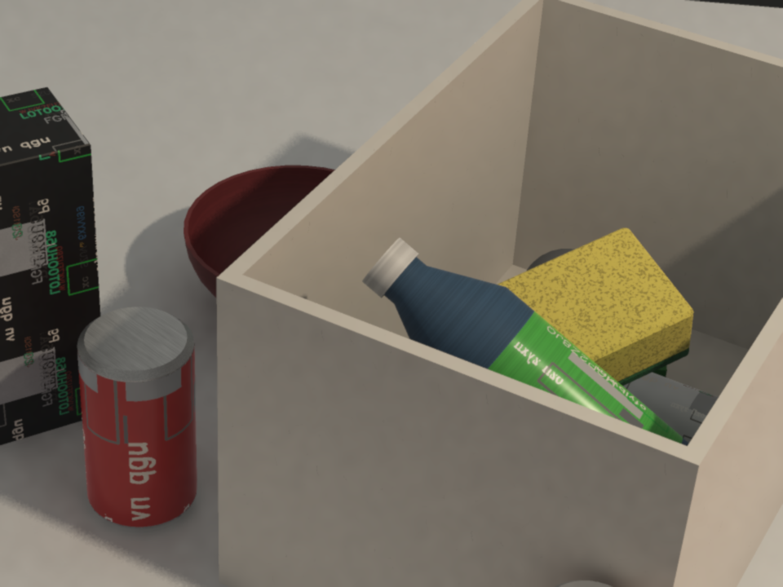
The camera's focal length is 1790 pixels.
1. depth from camera for the can @ 139,416
About 39.7 in
2. The spot at 725,303 is how far from the camera?
About 48.0 in
3. does the camera sit more than 70 in from the spot at 296,465
Write 1 for yes and 0 for no.
0
4. Depth ordering question: the spot at 360,317 in front of the spot at 210,195 relative to the camera? Write 1 for yes and 0 for no.
1
5. Not the pixel distance, the real one: how far is the can @ 139,416 from the spot at 725,303?
About 16.9 in
6. How far away does the spot at 361,531 sit from the point where this was shot?
About 37.3 in
